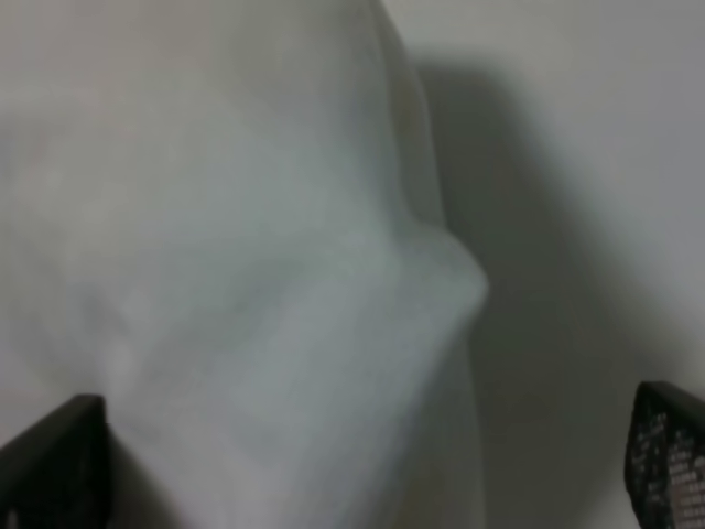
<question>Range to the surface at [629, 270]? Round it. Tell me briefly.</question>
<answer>Looks like 13 cm.</answer>
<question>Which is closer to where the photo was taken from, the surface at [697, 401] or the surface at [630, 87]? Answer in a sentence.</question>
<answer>The surface at [697, 401] is closest.</answer>
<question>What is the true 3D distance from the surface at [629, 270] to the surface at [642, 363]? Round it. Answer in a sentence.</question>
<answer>It's about 2 cm.</answer>
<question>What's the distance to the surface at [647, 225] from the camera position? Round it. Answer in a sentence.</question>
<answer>It's 13 cm away.</answer>
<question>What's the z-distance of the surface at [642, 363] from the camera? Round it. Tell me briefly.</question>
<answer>Around 13 cm.</answer>
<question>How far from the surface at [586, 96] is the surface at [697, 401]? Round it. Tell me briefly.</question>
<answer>Roughly 6 cm.</answer>
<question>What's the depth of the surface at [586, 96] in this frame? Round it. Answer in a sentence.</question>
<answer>The camera is 13 cm from the surface at [586, 96].</answer>
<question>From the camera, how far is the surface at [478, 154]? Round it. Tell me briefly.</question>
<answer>Looks like 14 cm.</answer>
